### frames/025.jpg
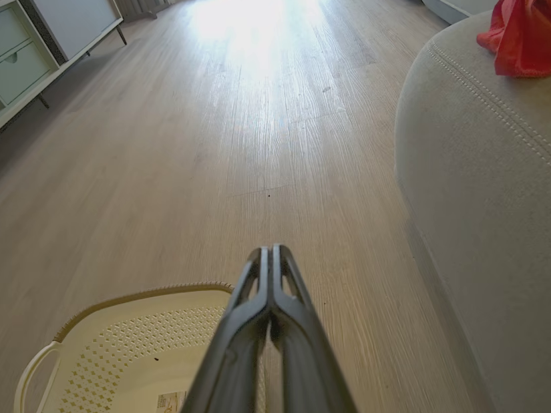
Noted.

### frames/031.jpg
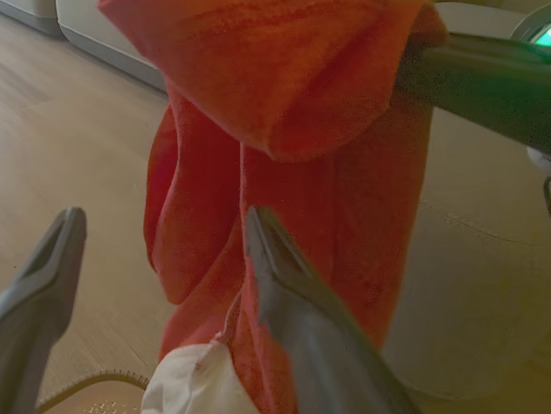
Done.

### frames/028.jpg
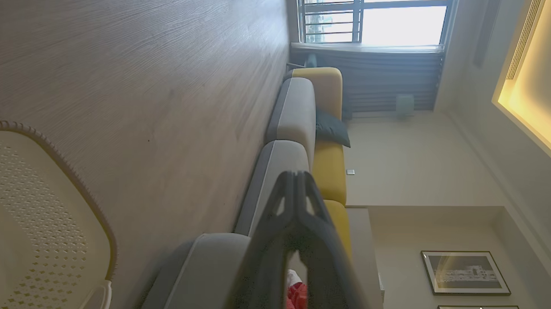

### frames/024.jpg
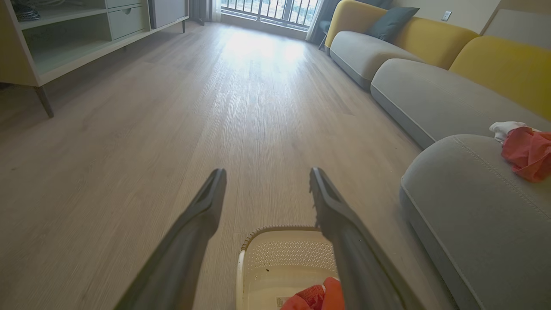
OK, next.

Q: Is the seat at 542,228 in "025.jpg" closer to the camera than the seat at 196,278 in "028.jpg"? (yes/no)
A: Yes
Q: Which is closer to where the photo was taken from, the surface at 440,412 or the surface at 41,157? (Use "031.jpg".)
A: The surface at 440,412
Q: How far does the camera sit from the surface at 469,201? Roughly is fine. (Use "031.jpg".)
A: 47 cm
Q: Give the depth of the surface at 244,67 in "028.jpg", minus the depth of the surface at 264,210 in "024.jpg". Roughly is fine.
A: 101 cm
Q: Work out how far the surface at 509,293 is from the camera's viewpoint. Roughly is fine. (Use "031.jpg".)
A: 48 cm
